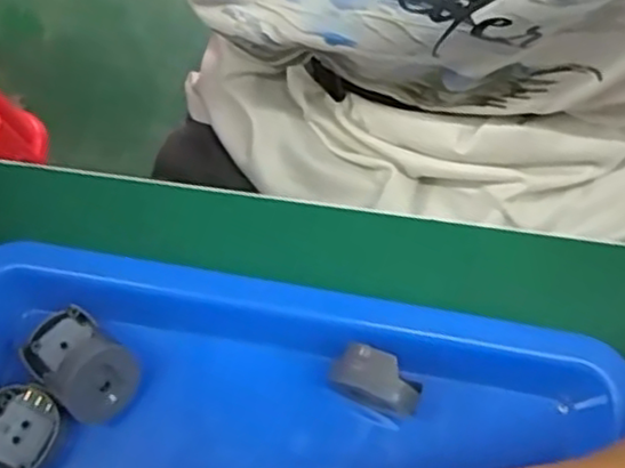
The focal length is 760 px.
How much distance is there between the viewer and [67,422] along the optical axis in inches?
9.44

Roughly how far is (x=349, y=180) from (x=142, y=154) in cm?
72.3

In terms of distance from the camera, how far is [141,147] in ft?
3.519

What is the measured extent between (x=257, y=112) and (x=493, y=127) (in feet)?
0.403

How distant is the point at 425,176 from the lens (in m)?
0.393

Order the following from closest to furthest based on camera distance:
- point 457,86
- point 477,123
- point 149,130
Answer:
point 457,86
point 477,123
point 149,130

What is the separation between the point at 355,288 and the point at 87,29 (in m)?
0.966

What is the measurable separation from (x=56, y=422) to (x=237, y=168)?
0.206m

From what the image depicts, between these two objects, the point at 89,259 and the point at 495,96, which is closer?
the point at 89,259

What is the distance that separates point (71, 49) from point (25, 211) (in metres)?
0.900

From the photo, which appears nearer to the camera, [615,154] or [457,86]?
[457,86]

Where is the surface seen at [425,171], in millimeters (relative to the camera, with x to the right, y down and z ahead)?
(58, -32, 388)

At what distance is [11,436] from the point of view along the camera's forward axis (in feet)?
0.782

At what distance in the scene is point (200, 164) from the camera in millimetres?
435

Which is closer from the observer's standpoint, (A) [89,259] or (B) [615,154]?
(A) [89,259]

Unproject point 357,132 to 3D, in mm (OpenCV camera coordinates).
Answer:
(23, -52, 392)

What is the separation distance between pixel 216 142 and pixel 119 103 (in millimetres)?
726

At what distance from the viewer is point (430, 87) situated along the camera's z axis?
1.086 feet

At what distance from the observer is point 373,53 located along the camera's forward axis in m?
0.300

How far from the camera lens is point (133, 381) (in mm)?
243

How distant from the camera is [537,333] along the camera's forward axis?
9.58 inches

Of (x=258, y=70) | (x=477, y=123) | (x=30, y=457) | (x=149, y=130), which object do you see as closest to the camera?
(x=30, y=457)

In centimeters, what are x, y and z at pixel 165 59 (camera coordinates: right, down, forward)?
(-21.9, -25.9, 112.3)
